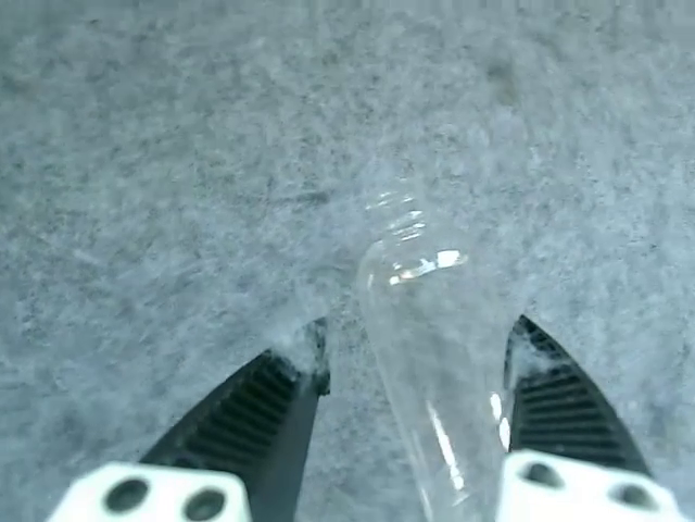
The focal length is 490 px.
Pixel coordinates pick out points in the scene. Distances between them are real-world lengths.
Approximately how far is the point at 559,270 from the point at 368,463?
0.104m

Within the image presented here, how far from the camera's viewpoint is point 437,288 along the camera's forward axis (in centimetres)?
17.5

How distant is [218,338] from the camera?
0.491 feet

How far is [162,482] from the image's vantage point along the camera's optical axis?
0.074 meters

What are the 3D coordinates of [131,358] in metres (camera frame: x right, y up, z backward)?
(-0.062, -0.028, -0.142)

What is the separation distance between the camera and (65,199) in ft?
0.464

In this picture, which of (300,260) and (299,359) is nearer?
(299,359)

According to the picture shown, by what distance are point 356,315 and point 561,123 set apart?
0.389 feet

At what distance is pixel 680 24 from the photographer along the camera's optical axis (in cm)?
23.0

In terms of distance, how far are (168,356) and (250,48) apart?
0.102 metres

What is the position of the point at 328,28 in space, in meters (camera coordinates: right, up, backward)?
(-0.006, 0.081, -0.173)

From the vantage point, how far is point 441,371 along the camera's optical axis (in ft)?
0.562

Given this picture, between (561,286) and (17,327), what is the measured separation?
18.3 cm

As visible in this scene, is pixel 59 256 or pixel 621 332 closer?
pixel 59 256

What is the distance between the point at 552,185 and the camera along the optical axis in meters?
0.196

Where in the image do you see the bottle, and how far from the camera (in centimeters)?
[434, 327], 17.3 centimeters

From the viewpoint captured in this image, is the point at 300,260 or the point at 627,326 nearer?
the point at 300,260

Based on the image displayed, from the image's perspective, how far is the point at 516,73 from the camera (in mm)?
196
